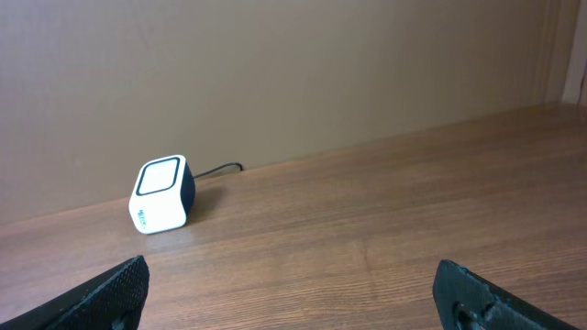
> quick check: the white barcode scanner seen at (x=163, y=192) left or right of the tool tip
Left
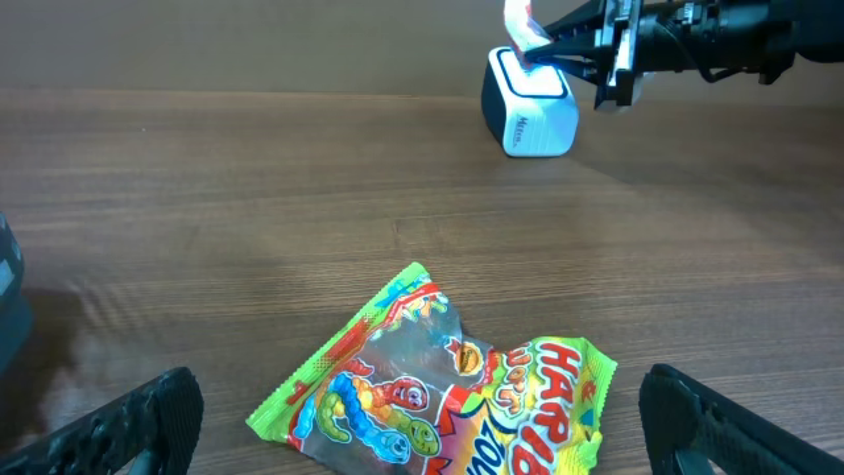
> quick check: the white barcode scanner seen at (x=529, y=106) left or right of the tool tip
Right
